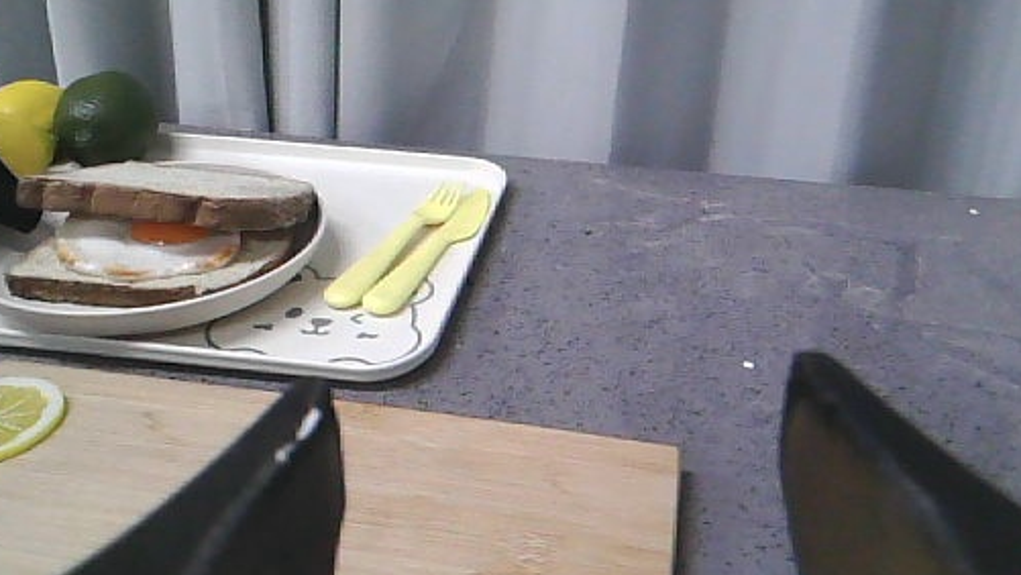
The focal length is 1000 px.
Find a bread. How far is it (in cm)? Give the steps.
Location: (215, 198)
Edges: (22, 179), (310, 207)
Size in pixels = sqrt((310 - 22)**2 + (207 - 179)**2) = 289 px
Actual size ~ 15.4 cm
Distance from the camera = focal length * actual size / size in pixels = 1000 * 15.4 / 289 = 53.3 cm
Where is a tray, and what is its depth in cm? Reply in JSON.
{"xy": [292, 333], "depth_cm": 53.5}
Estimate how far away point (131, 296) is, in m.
0.525
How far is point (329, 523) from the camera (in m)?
0.102
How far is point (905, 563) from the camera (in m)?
0.079
